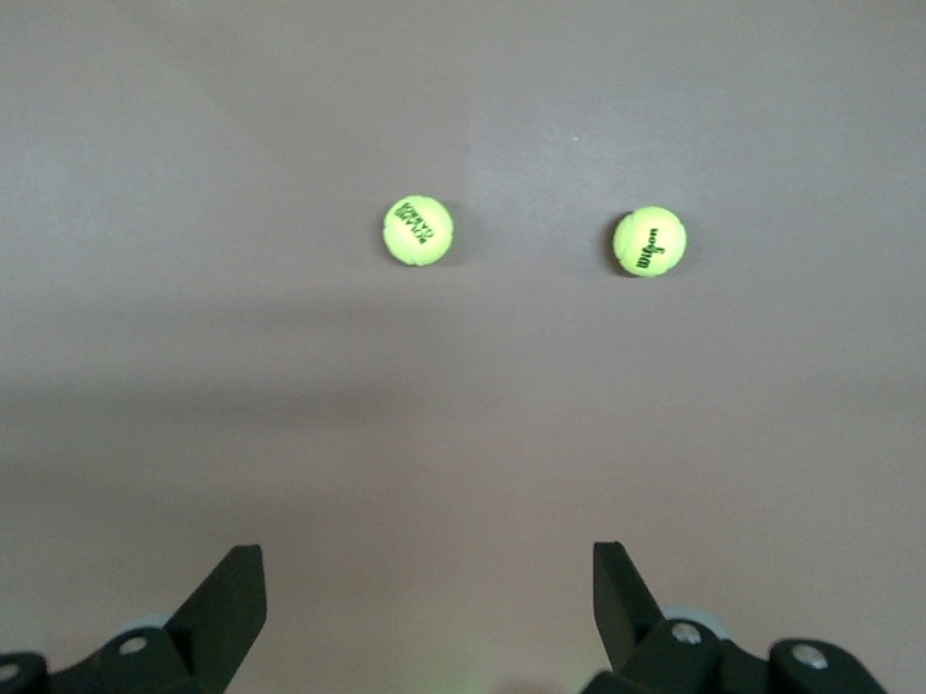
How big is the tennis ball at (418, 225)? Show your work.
True size ≈ 6.6 cm
Edges: (418, 195), (418, 265)
Size in pixels = 265 - 195 = 70 px
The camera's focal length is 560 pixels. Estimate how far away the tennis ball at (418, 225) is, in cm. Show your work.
Depth = focal length · true size / size in pixels = 560 · 6.6 / 70 = 52.8 cm
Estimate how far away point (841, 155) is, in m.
0.57
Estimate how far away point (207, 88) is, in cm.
56.5
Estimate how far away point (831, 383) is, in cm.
62.1
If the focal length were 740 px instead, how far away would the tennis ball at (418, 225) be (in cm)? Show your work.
Depth = focal length · true size / size in pixels = 740 · 6.6 / 70 = 69.8 cm
